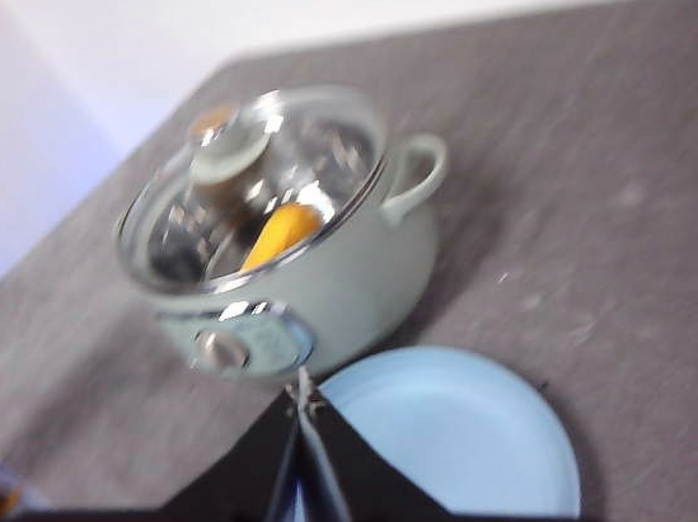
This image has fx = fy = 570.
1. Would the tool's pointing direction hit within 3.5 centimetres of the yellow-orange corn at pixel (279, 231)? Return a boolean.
False
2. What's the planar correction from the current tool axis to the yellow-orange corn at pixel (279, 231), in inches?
0.7 inches to the left, 2.2 inches down
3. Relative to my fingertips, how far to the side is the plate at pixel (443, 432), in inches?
3.7 inches to the right
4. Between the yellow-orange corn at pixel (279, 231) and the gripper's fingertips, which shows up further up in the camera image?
The yellow-orange corn at pixel (279, 231)
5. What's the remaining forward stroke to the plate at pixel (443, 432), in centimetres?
20.8 centimetres
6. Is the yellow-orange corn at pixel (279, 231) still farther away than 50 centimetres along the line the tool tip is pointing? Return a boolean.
False
